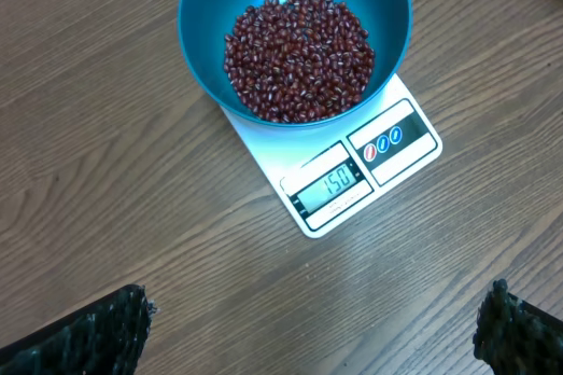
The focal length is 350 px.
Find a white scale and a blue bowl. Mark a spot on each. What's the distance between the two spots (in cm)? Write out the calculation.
White scale: at (334, 164), depth ≈ 31.5 cm
Blue bowl: at (212, 4), depth ≈ 27.8 cm
Offset across the image ≈ 16.0 cm
Depth offset = 31.5 - 27.8 = 3.7 cm
Total distance = sqrt(offset across the image^2 + depth offset^2) = sqrt(16.0^2 + 3.7^2) = 16.4 cm
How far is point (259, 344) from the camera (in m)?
0.313
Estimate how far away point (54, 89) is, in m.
0.349
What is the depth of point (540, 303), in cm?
31.8
